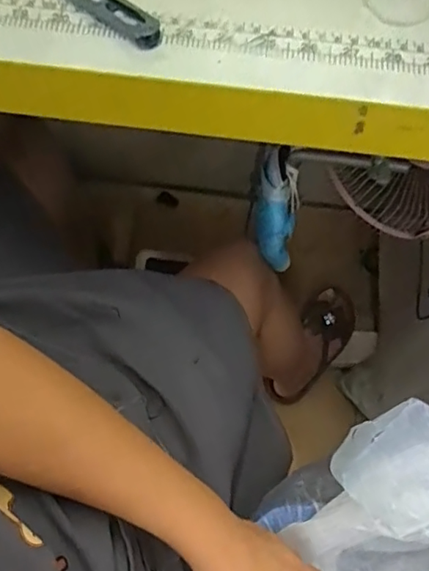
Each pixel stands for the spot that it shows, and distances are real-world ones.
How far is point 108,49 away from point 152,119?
0.045 metres

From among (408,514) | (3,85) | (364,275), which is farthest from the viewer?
(364,275)

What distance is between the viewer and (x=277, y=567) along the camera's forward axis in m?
0.316

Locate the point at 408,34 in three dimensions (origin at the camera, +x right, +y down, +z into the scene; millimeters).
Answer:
(118, -147, 369)

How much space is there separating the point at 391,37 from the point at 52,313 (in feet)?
0.976

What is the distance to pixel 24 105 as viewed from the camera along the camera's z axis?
0.373 metres

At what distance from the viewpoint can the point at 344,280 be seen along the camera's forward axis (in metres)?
1.230

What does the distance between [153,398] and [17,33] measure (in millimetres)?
258

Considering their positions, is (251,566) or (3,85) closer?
(251,566)

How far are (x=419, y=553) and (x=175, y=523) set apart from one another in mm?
249

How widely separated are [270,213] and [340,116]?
22.9 centimetres

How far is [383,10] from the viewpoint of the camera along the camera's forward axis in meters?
0.375

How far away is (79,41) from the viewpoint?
14.08 inches

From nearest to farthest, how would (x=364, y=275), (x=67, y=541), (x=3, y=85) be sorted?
(x=67, y=541) < (x=3, y=85) < (x=364, y=275)

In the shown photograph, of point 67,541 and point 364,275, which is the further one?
point 364,275

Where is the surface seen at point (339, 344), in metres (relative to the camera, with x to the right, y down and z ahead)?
(0.229, 0.115, 0.986)

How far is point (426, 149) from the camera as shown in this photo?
14.44 inches

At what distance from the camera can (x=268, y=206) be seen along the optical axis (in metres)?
0.572

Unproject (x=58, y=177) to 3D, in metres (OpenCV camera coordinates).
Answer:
(-0.186, -0.120, 0.681)

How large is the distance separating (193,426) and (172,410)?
3.5cm

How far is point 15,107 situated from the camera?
0.375 m

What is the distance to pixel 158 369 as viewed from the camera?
433 millimetres
